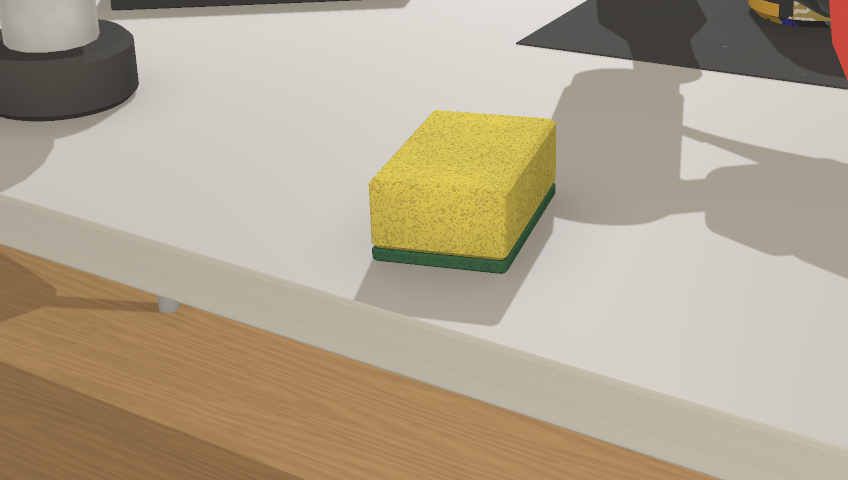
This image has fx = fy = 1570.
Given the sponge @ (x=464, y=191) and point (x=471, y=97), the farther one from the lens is point (x=471, y=97).
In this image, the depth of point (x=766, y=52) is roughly 94 centimeters.
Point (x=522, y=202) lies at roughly 69 centimeters from the camera.
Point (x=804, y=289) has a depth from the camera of 65 centimeters.
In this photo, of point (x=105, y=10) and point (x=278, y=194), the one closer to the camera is point (x=278, y=194).
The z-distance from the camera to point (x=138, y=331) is 215 centimeters.
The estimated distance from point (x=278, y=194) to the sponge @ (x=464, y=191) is 13 centimeters.
